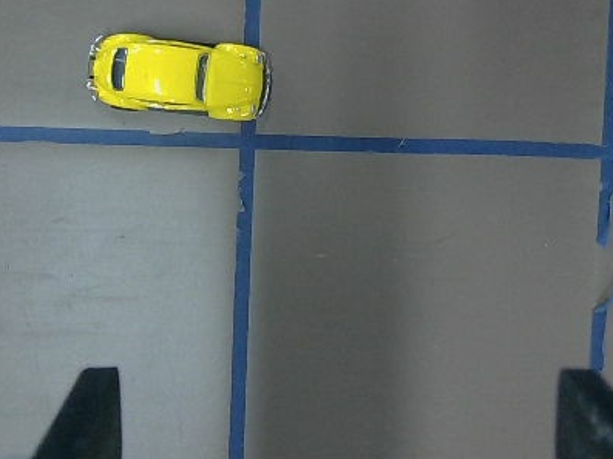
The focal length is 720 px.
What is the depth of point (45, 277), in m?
0.468
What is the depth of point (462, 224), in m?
0.480
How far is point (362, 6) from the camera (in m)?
0.464
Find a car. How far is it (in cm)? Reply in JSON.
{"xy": [138, 71], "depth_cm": 43.5}
